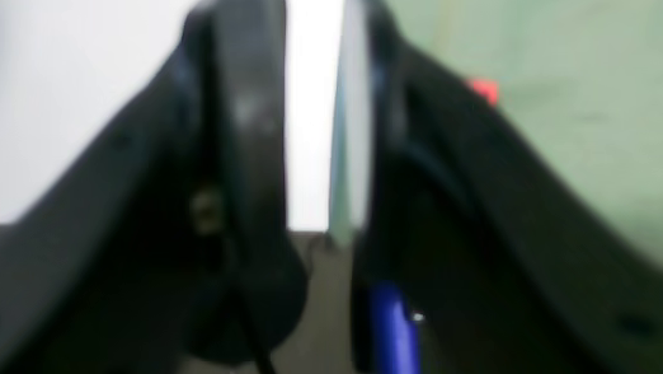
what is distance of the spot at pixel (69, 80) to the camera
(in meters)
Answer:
Its depth is about 0.221 m.
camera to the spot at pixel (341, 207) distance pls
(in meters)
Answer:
Maybe 0.257 m.
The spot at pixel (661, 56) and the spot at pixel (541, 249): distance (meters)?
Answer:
I get 0.248 m.
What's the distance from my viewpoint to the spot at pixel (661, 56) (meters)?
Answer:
Somewhere near 0.281 m.
